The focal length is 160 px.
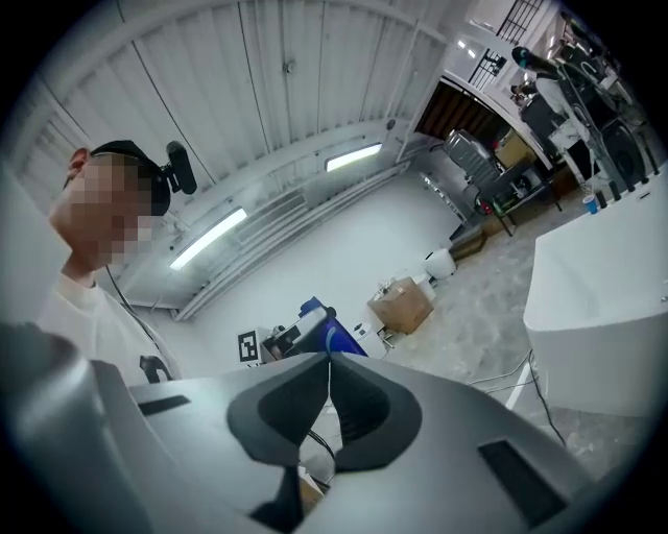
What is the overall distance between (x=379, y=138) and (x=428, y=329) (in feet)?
11.32

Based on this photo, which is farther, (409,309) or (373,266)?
(373,266)

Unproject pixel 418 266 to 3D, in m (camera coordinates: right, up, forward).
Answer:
(1.896, 0.149, 3.160)

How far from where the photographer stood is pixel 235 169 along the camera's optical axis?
1.45 meters

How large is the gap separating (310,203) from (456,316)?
123.16 inches

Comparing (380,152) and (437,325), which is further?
(380,152)

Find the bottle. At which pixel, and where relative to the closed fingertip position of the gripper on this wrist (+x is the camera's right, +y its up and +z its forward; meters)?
[343,341], offset (0.029, -0.058, 0.138)

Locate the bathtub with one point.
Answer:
[600, 304]

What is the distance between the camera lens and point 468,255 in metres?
2.60

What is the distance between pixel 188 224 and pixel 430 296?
361.1 centimetres

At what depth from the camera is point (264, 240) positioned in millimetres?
2579

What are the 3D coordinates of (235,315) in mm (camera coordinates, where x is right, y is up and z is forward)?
(-1816, -806, 2704)

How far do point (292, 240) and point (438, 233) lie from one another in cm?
349.9

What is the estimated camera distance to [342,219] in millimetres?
3286

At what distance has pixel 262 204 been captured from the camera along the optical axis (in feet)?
6.70

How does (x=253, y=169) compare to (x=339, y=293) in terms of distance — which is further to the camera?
(x=339, y=293)

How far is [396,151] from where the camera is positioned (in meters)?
3.06

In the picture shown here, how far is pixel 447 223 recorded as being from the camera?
354.6cm

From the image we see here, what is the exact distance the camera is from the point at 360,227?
3.27 metres
